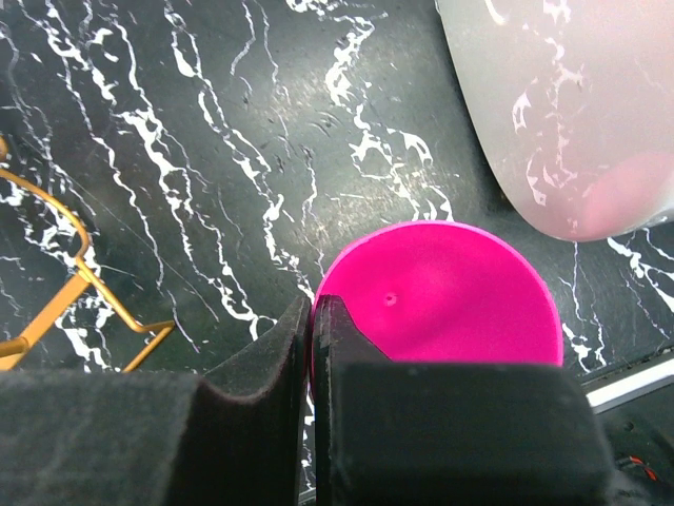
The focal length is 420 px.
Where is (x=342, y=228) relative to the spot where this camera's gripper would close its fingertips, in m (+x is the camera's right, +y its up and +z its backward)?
(0.012, 0.038, -0.155)

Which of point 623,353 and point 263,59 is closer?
point 623,353

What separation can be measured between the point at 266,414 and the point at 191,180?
0.300m

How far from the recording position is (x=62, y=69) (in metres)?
0.340

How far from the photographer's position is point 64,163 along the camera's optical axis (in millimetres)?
339

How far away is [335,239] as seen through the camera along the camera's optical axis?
0.305 m

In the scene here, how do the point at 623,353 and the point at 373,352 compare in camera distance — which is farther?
the point at 623,353

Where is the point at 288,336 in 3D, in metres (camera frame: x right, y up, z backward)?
(-0.012, -0.019, -0.100)

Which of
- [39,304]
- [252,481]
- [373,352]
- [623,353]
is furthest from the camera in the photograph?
[39,304]

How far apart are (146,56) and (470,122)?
0.846 feet

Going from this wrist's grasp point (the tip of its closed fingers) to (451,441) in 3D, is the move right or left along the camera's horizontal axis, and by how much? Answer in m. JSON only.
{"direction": "right", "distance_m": 0.016}

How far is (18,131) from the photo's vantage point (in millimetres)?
345

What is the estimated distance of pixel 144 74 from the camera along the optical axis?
0.329 meters

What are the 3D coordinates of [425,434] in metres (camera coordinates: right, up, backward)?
(0.007, -0.013, -0.031)

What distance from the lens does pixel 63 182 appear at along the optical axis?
13.33 inches

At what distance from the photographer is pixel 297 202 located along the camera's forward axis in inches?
12.18

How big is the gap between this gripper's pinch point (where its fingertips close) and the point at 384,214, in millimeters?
163

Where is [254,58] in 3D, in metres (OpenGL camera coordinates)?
(-0.064, 0.152, -0.315)

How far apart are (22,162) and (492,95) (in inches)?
14.58

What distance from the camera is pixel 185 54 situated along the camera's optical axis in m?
0.324

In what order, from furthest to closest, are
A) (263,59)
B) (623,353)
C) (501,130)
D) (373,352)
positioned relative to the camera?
(263,59)
(623,353)
(501,130)
(373,352)

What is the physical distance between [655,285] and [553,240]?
0.233 ft

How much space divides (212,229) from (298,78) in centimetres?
13.2

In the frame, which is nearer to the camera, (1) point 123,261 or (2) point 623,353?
(2) point 623,353

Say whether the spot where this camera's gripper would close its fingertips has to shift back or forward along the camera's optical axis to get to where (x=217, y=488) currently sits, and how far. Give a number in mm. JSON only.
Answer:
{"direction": "back", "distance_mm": 106}

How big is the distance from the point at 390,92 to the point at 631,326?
23.1 cm

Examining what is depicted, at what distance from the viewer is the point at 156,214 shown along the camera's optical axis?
326 millimetres
